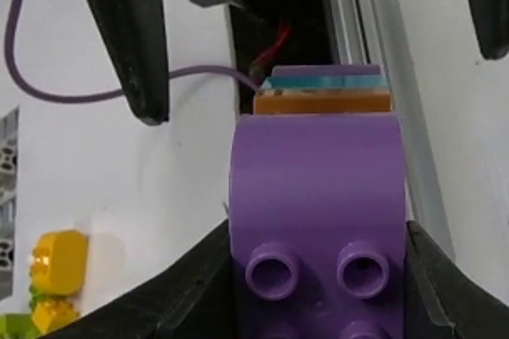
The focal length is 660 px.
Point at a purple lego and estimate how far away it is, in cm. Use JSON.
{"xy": [319, 181], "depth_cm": 11.7}
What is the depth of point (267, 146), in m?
0.121
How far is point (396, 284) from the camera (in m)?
0.118
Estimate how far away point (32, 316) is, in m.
0.656
